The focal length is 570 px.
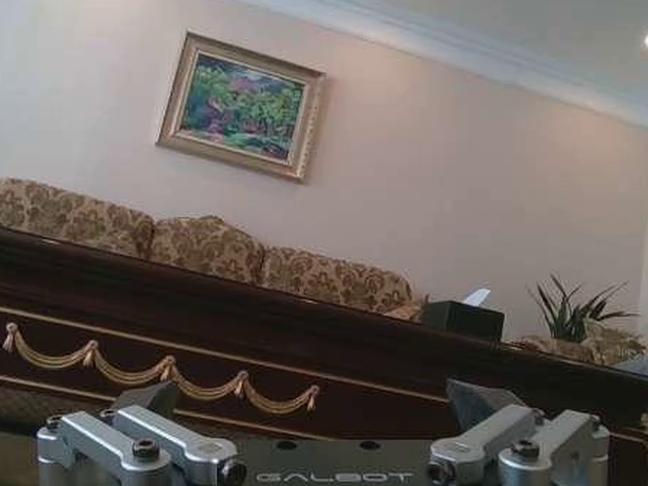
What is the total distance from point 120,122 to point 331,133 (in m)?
1.13

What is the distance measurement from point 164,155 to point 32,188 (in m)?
0.69

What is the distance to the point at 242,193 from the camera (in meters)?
3.00

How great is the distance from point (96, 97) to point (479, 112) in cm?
217.9

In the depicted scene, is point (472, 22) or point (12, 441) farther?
point (472, 22)

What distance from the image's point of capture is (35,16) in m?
2.85

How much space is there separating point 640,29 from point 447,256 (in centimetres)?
160.9

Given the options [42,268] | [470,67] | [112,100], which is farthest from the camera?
[470,67]

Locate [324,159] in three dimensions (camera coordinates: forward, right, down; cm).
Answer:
(315.1, -0.1, -45.6)

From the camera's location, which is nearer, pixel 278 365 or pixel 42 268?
pixel 42 268

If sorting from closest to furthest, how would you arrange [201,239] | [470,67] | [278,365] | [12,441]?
[278,365]
[12,441]
[201,239]
[470,67]

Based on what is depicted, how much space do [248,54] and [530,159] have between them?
1780 millimetres

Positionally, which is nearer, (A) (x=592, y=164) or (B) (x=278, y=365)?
(B) (x=278, y=365)

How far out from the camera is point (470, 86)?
3.47 m

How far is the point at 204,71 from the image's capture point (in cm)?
303.8

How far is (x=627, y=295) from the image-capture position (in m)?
3.53

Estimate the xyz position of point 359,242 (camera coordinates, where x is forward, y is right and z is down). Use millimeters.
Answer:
(3128, 189, -1)

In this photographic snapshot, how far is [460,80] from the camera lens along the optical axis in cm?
345.9

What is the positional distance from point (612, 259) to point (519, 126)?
98.7 cm

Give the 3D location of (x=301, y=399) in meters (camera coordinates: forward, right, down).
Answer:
(0.831, -0.034, 0.233)

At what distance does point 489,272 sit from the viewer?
10.841 ft

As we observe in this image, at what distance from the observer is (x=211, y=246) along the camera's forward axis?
2622 mm

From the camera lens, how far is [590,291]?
346.0 centimetres
